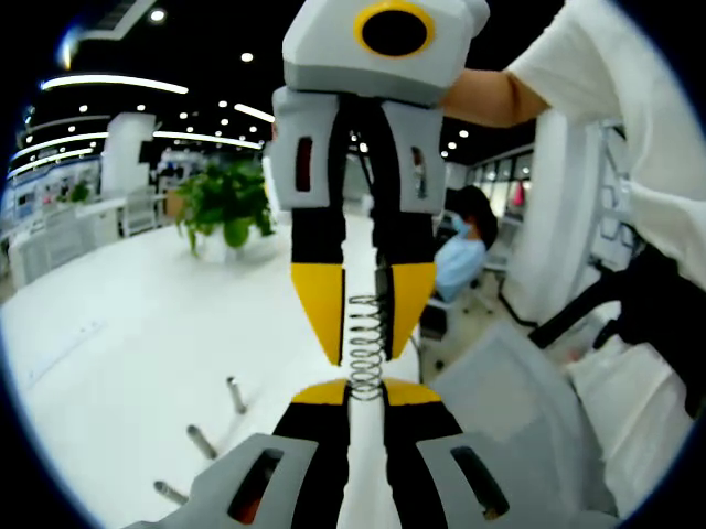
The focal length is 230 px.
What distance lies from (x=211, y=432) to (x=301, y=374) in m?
0.158

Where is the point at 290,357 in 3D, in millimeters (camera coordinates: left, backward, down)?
(107, -334, 135)

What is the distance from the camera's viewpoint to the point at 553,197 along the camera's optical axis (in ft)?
5.603

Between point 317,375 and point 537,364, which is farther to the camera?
point 317,375

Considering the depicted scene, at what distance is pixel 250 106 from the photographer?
371.5 centimetres

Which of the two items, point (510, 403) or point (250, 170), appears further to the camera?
point (250, 170)

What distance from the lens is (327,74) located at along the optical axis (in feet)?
0.242

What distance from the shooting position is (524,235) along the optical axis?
212.0 centimetres

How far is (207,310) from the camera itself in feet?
1.284

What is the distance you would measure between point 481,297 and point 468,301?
16.3cm

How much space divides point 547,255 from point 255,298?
246.3 centimetres

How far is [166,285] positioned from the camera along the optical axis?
0.423 meters

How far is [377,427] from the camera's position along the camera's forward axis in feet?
0.787

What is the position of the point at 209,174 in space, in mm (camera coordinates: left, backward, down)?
(413, -506, -261)

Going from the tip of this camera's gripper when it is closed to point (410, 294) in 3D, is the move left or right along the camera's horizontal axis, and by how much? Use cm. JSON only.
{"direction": "right", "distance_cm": 1.9}

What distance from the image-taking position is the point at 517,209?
222.9 cm

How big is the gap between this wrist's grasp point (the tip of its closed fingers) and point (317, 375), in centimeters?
22.4

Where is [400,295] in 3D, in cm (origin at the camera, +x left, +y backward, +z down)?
(-1.8, -10.1, 1.1)

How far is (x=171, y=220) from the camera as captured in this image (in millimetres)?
2793

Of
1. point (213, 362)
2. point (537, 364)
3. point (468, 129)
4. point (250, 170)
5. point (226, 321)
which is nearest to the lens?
point (537, 364)

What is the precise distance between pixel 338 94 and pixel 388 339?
0.120 m

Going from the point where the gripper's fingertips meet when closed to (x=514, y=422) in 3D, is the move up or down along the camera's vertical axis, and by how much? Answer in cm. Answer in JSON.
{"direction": "down", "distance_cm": 9.8}

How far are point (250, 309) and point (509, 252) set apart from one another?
2.332m

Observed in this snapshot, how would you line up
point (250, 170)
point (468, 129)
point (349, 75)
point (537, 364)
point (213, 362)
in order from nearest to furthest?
1. point (349, 75)
2. point (537, 364)
3. point (213, 362)
4. point (250, 170)
5. point (468, 129)

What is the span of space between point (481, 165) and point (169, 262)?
625.8 cm

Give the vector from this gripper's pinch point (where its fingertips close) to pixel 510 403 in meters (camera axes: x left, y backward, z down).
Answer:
(-0.157, -0.068, 0.085)
